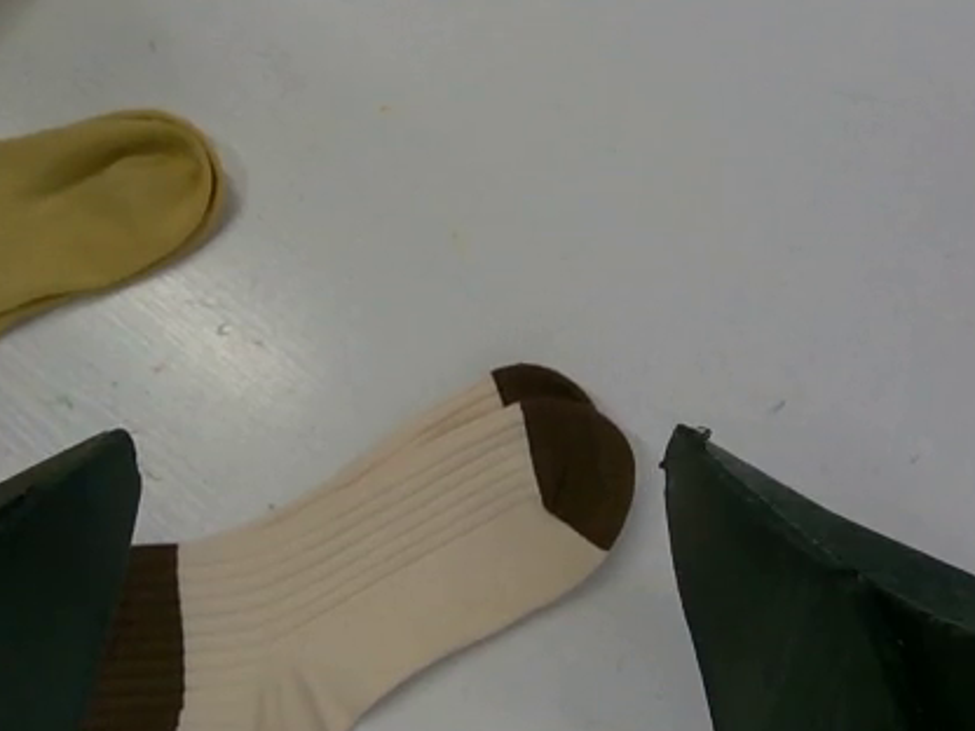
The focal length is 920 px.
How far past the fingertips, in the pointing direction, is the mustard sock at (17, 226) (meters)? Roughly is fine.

The fingertips would draw level with the mustard sock at (17, 226) after a forward move of 0.19 m.

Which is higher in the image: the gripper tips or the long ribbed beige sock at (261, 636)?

The gripper tips are higher in the image.

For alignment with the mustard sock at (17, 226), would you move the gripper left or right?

The lateral correction needed for the mustard sock at (17, 226) is to the left.

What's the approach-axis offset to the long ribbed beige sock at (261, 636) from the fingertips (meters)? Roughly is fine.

The along-axis distance from the fingertips to the long ribbed beige sock at (261, 636) works out to 0.06 m.

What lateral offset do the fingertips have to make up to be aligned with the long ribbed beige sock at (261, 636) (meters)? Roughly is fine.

The arm's lateral step to align the jaws with the long ribbed beige sock at (261, 636) is 0.06 m to the left.

